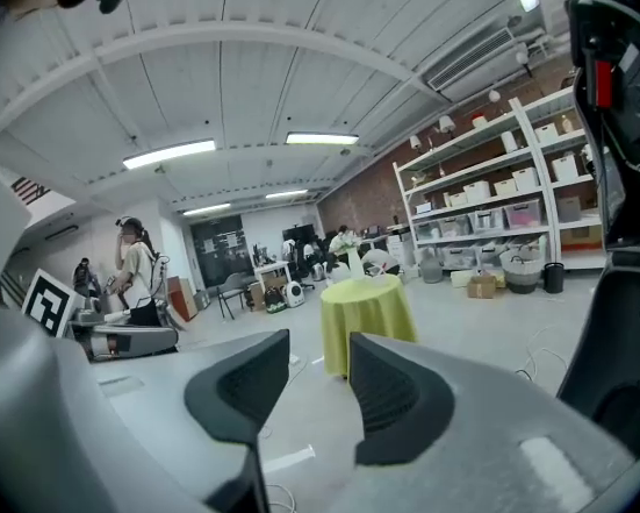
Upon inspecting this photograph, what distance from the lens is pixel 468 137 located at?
4.888 feet

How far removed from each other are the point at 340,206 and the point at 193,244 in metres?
4.650

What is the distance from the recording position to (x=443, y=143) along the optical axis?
7.152ft

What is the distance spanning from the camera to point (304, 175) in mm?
4468

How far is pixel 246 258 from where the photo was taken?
4910 millimetres

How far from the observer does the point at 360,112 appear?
2260 mm

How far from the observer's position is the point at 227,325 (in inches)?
104.26

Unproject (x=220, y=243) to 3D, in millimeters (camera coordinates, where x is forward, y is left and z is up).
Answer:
(4744, 2927, 359)

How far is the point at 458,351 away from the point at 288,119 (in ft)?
10.766

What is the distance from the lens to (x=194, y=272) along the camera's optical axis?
455.3 centimetres

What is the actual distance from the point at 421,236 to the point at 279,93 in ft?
9.355

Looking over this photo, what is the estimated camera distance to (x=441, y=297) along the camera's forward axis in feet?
6.035

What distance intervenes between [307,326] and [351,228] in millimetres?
3664

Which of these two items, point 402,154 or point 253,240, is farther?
point 253,240

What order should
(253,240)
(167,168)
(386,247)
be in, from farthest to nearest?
1. (253,240)
2. (386,247)
3. (167,168)

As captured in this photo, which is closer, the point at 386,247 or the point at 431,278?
the point at 431,278

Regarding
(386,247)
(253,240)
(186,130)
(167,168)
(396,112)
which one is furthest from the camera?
(253,240)

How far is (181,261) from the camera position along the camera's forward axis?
3.857 metres

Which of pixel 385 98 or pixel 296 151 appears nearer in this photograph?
pixel 385 98

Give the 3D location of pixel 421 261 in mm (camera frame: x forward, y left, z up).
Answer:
(2524, -1573, -81)

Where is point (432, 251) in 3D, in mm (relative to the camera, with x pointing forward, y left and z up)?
(2953, -2098, 74)

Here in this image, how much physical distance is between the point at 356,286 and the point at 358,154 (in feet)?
11.418

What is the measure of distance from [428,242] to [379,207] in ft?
5.846
